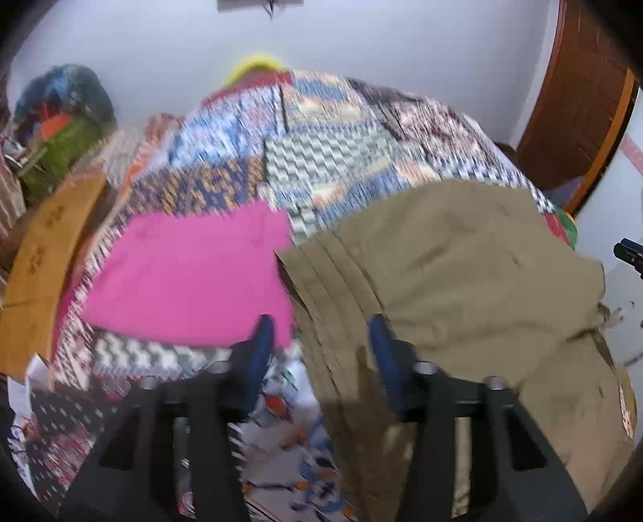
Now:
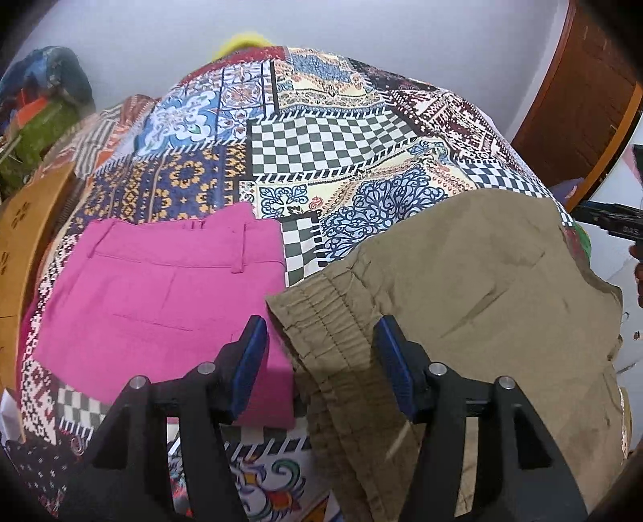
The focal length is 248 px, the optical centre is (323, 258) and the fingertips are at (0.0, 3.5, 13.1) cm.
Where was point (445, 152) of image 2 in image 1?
[420, 156]
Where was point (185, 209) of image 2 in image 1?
[217, 207]
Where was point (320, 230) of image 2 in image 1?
[320, 220]
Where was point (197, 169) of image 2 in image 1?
[225, 177]
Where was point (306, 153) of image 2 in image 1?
[310, 162]
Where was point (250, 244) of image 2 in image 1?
[267, 233]
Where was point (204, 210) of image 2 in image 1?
[232, 208]
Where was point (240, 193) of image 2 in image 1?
[259, 195]
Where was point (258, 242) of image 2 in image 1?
[273, 231]
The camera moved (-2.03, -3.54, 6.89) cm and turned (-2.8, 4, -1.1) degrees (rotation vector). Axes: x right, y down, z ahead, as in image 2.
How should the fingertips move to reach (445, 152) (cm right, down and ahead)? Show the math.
In image 1: (420, 156)
Lens distortion: too large to triangulate
Depth by eye ≈ 22.6 cm
Right of the camera ≈ 13.2 cm
Down from the camera ≈ -11.5 cm
From the fingertips = (right, down, depth) - fingertips = (13.2, -11.5, 22.6) - (0.0, 3.5, 13.1) = (13.2, -15.0, 9.5) cm
Is that point where the fingertips would close? no
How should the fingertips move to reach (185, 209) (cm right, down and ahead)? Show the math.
In image 1: (217, 207)
Lens distortion: large, but it mostly cancels out here
With the camera's turn undone = (217, 207) rotated by (2.8, -4, 1.1) degrees = (196, 190)
Shift in y = 190 - 209 = -19 px
Pixels from centre = 190 - 258 = -68 px
Depth = (focal length * move down - pixels from centre * move ahead) / shift = (248 * (-3.54) - (-68) * 6.89) / (-19) = (-877.92 - (-468.52)) / (-19) = -409.4 / (-19) = 21.5 cm
Right of the camera ≈ -13.7 cm
Down from the camera ≈ -5.0 cm
From the fingertips = (right, down, depth) - fingertips = (-13.7, -5.0, 21.5) - (0.0, 3.5, 13.1) = (-13.7, -8.5, 8.4) cm
Is that point where the fingertips would close? no
